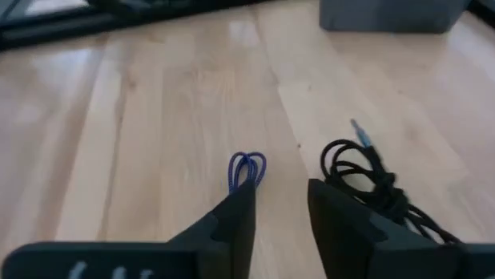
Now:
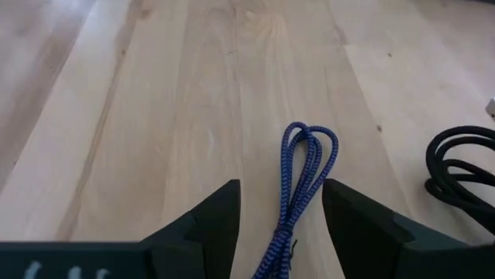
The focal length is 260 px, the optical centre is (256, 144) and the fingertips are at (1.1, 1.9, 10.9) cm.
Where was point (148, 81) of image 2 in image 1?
[140, 138]
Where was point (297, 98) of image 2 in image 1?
[242, 131]
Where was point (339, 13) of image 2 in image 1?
[275, 60]
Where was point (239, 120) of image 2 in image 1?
[203, 155]
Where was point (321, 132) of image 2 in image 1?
[256, 156]
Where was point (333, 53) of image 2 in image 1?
[269, 93]
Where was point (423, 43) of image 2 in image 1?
[335, 74]
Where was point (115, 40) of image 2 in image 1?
[114, 110]
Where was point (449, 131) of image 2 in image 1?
[330, 144]
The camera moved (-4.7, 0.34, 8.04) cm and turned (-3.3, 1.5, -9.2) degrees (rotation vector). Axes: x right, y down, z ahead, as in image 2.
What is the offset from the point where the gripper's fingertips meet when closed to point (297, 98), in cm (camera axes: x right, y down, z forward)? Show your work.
Match in image 1: (242, 131)
Lens distortion: small
Corrected for the turn = (242, 131) rotated by (3.3, -1.5, 9.2) degrees = (239, 113)
Disparity in x = 239 - 297 = -58 px
Pixels from centre = 239 - 256 = -17 px
Depth = (focal length * move right - pixels from centre * move ahead) / disparity = (260 * (-4.7) - (-17) * 8.04) / (-58) = (-1222 - (-136.68)) / (-58) = -1085.32 / (-58) = 18.7 cm
Right of the camera = (x - centre x) * depth / focal length = (297 - 256) * 18.7 / 260 = 2.9 cm
Down from the camera = (y - centre y) * depth / focal length = (98 - 144) * 18.7 / 260 = -3.3 cm
From the fingertips = (right, down, depth) - fingertips = (2.9, -3.3, 18.7) - (1.1, 1.9, 10.9) = (1.8, -5.2, 7.8) cm
If I closed now, would that point be between the fingertips? no
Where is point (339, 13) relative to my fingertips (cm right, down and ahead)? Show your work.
Match in image 1: (275, 60)
Lens distortion: small
Corrected for the turn = (275, 60) rotated by (3.3, -1.5, 9.2) degrees = (283, 47)
Disparity in x = 283 - 339 = -56 px
Pixels from centre = 283 - 256 = 27 px
Depth = (focal length * move right - pixels from centre * move ahead) / disparity = (260 * (-4.7) - 27 * 8.04) / (-56) = (-1222 - 217.08) / (-56) = -1439.08 / (-56) = 25.7 cm
Right of the camera ~ 8.3 cm
Down from the camera ~ -13.1 cm
From the fingertips = (right, down, depth) - fingertips = (8.3, -13.1, 25.7) - (1.1, 1.9, 10.9) = (7.2, -15.0, 14.8) cm
If I closed now, would that point be between the fingertips? no
